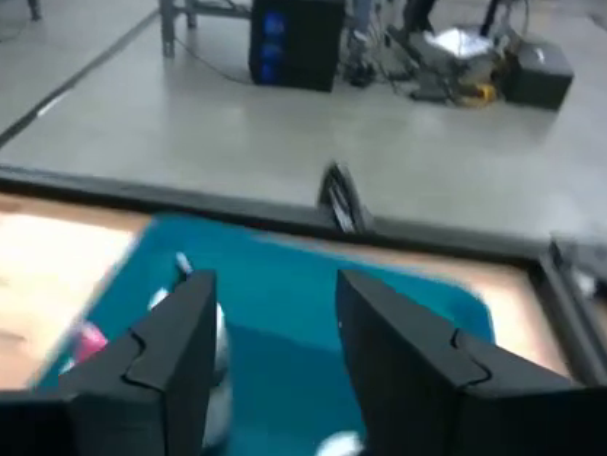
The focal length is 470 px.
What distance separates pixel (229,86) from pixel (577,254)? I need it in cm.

About 239.7 cm, straight-line.

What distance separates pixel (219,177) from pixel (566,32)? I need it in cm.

About 322.7 cm, straight-line.

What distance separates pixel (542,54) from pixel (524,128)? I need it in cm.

About 59.0 cm, straight-line.

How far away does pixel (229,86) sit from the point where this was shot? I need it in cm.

I'd estimate 254.5 cm.

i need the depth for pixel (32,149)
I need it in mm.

The depth is 1871 mm.

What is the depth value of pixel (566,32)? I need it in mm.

Close to 3764 mm.

